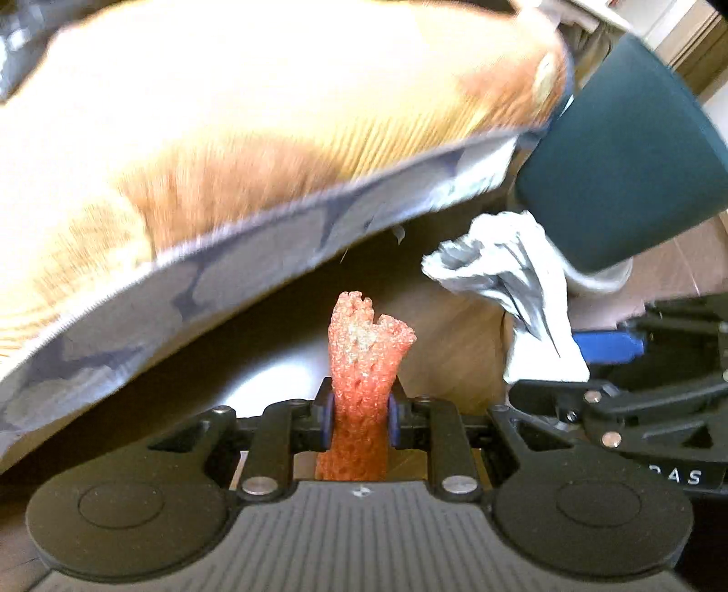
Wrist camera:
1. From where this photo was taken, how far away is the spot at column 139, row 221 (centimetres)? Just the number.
13.4
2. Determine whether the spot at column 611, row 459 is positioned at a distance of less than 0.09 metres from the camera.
yes
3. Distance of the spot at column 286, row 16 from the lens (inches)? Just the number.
6.9
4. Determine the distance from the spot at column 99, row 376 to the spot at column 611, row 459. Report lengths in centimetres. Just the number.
26.9
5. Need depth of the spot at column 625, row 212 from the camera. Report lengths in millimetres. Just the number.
299
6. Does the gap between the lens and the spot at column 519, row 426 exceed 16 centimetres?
no
